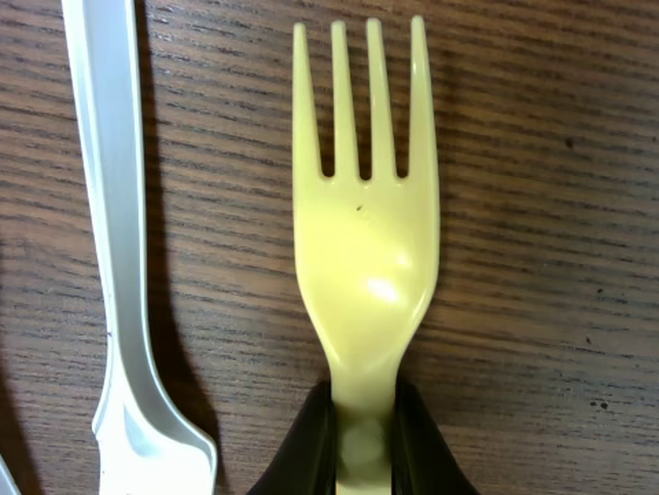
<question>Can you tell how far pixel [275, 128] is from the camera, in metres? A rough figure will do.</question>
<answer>0.08 m.</answer>
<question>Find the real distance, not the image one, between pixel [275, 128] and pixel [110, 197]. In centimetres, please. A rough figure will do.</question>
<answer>3 cm.</answer>
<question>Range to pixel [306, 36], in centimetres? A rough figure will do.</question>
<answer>7 cm.</answer>
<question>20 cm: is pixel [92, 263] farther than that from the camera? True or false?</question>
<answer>False.</answer>
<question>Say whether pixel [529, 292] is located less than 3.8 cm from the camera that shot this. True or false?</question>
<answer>False.</answer>
